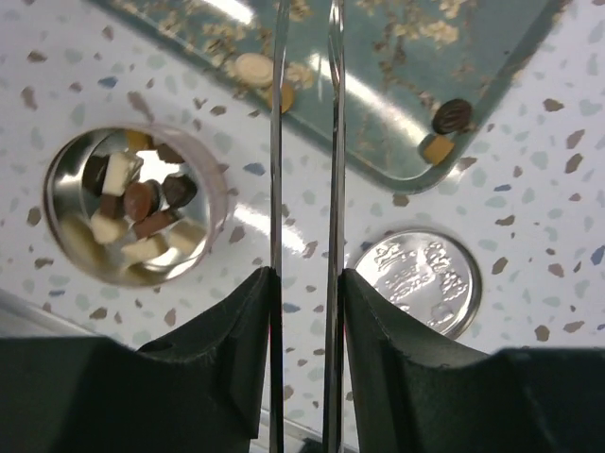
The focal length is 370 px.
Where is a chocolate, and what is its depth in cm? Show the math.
Location: (180, 189)
Opposite edges: (163, 191), (196, 191)
Span in pixels = 196 - 163 = 33 px
True span ≈ 2.8 cm
Distance = focal length · true span / span in pixels = 370 · 2.8 / 33 = 31.4 cm
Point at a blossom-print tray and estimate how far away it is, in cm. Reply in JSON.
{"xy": [419, 54], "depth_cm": 31.8}
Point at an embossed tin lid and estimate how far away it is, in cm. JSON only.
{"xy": [421, 269], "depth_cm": 37.6}
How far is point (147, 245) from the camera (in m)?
0.34
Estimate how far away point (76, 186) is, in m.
0.32
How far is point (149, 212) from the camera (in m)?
0.33
